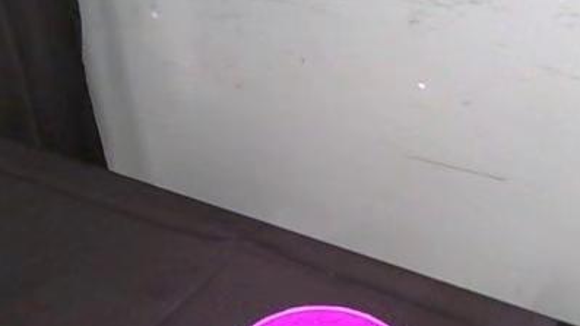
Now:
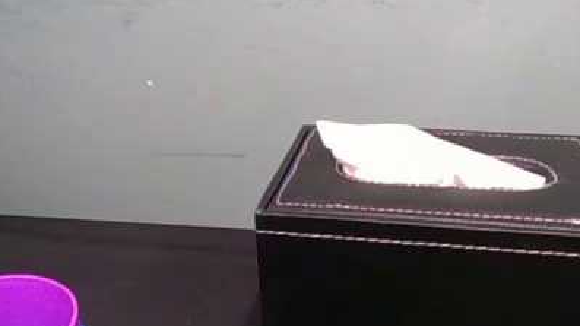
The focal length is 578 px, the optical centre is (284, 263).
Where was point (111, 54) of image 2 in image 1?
[389, 51]
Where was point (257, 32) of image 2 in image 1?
[561, 55]
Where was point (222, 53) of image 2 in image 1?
[512, 70]
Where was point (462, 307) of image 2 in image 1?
out of view
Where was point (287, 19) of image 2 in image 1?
out of view
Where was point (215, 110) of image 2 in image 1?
[485, 127]
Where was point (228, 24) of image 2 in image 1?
[529, 40]
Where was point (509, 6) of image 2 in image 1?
out of view
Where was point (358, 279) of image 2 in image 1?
out of view
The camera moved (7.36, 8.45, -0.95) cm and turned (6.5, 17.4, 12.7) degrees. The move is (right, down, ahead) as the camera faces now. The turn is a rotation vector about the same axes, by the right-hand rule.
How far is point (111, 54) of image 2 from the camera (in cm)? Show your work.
In image 1: (389, 51)
Lens distortion: small
With the camera's turn undone = (389, 51) rotated by (-6.5, -17.4, -12.7) degrees = (172, 124)
Parallax in y = 124 - 54 = 70 px
Pixels from centre = 124 - 263 = -139 px
Depth = (focal length * move down - pixels from centre * move ahead) / parallax = (578 * 8.45 - (-139) * (-0.95)) / 70 = (4884.1 - 132.05) / 70 = 4752.05 / 70 = 67.9 cm
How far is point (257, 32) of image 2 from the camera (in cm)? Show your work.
In image 1: (561, 55)
Lens distortion: small
With the camera's turn undone = (561, 55) rotated by (-6.5, -17.4, -12.7) degrees = (324, 108)
Parallax in y = 108 - 32 = 76 px
Pixels from centre = 108 - 263 = -155 px
Depth = (focal length * move down - pixels from centre * move ahead) / parallax = (578 * 8.45 - (-155) * (-0.95)) / 76 = (4884.1 - 147.25) / 76 = 4736.85 / 76 = 62.3 cm
